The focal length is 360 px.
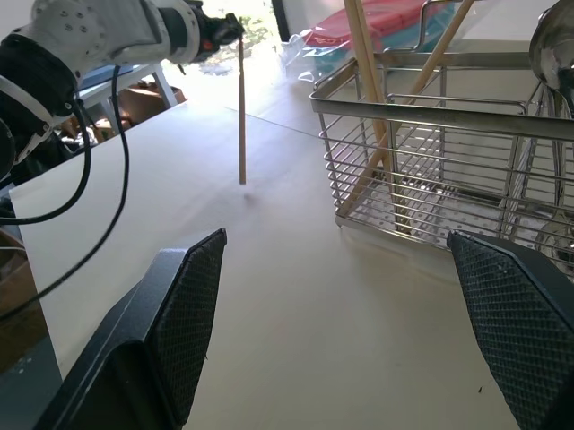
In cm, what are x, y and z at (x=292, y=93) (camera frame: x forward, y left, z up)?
(66.1, -1.7, 22.8)

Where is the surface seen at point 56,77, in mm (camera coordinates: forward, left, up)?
(274, 178, 108)

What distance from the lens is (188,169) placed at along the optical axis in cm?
53.5

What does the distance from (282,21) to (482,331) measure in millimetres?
1147

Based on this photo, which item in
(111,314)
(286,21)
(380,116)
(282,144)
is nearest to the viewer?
(111,314)

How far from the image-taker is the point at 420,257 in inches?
11.97

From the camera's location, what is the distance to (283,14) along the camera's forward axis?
104.7cm

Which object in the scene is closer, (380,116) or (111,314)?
(111,314)

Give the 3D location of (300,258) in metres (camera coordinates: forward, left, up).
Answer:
(0.339, -0.017, -0.042)

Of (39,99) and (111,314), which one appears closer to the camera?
(111,314)

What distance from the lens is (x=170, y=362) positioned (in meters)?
0.063

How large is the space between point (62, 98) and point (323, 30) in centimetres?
50.4

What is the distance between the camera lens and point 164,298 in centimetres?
6.4

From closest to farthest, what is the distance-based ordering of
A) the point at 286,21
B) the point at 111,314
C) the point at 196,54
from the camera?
the point at 111,314
the point at 196,54
the point at 286,21

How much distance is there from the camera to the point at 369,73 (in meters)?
0.294

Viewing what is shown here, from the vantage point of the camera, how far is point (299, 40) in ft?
2.130

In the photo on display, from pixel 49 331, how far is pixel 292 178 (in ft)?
1.026

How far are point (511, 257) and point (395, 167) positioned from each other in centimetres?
22.9

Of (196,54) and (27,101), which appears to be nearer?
(27,101)

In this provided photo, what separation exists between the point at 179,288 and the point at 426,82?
0.877ft

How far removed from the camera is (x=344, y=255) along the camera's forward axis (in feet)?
1.078

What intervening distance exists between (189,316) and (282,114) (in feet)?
1.859

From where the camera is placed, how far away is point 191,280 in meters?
0.074
